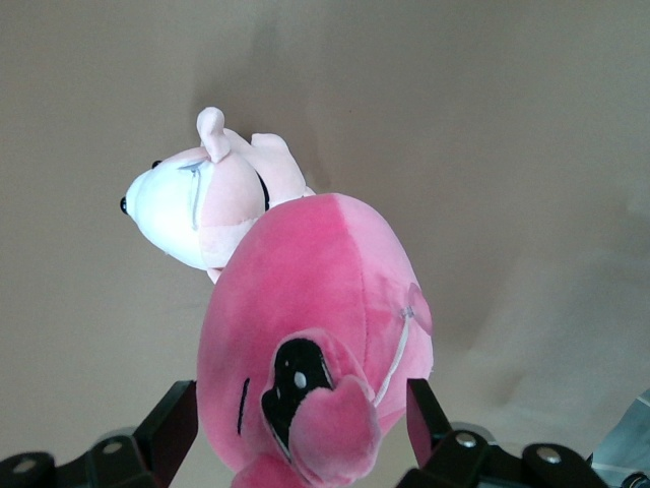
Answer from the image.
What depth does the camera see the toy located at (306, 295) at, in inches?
6.0 in
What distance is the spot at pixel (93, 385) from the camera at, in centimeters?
57.0 cm
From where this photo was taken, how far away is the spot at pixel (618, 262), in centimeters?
54.8 cm
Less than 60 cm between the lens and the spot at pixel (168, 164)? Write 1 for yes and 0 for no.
1
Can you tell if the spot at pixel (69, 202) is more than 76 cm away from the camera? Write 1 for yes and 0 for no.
0
